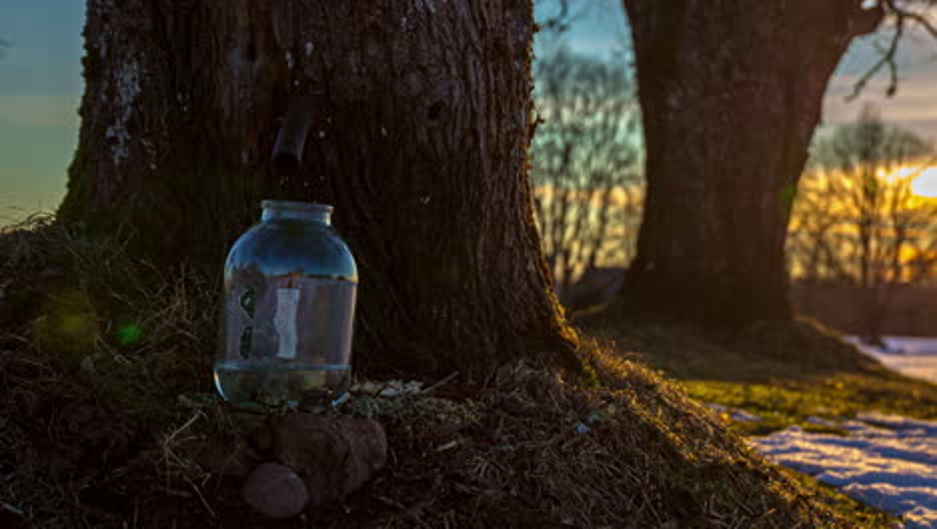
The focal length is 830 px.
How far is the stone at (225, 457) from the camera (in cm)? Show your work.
Edge pixels: (197, 457), (260, 457)
Actual size ≈ 19.1 cm
Apparent size = 260 - 197 = 63 px
Depth = focal length × actual size / apparent size = 830 × 19.1 / 63 = 251.6 cm
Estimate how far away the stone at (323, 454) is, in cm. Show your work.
Edge pixels: (274, 455), (387, 455)
Actual size ≈ 34.8 cm
Apparent size = 387 - 274 = 113 px
Depth = focal length × actual size / apparent size = 830 × 34.8 / 113 = 255.6 cm
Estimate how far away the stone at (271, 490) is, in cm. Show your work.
Edge pixels: (241, 493), (309, 493)
Actual size ≈ 19.8 cm
Apparent size = 309 - 241 = 68 px
Depth = focal length × actual size / apparent size = 830 × 19.8 / 68 = 241.7 cm
